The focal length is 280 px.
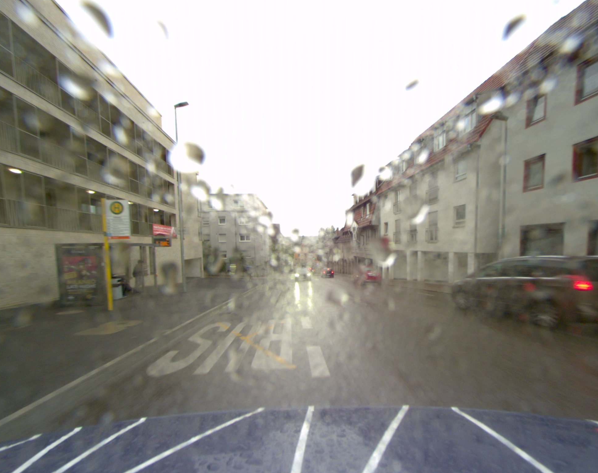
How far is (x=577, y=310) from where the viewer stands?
489cm

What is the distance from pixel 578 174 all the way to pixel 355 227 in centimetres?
2983

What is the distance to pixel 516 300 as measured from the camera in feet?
20.4

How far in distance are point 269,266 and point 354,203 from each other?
27.9 meters

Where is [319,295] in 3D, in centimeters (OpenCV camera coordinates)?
(115, 315, 1452)

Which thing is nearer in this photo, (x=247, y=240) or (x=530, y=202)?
(x=530, y=202)

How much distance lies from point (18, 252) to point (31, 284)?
4.59 ft

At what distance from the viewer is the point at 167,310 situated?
33.1ft

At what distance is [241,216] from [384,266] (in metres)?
26.1

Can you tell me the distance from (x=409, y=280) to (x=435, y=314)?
15966 millimetres

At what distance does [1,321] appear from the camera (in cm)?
865

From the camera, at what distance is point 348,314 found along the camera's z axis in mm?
8746

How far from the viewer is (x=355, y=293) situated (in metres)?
14.6

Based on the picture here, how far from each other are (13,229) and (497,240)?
72.3 ft

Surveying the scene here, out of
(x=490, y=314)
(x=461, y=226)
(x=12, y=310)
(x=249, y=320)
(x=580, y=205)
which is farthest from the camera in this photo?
(x=461, y=226)

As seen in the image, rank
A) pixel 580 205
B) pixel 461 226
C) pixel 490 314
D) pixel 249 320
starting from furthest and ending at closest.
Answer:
pixel 461 226 > pixel 580 205 > pixel 249 320 > pixel 490 314

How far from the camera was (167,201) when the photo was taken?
2613cm

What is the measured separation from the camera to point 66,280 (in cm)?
1088

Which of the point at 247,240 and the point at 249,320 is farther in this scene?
the point at 247,240

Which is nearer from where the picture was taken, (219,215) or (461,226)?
(461,226)

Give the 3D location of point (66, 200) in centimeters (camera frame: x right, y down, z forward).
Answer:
(-1290, -193, 1660)

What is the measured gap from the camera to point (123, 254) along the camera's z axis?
15.2 meters

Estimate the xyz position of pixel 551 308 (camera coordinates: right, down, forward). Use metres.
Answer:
(5.21, 1.48, 5.37)
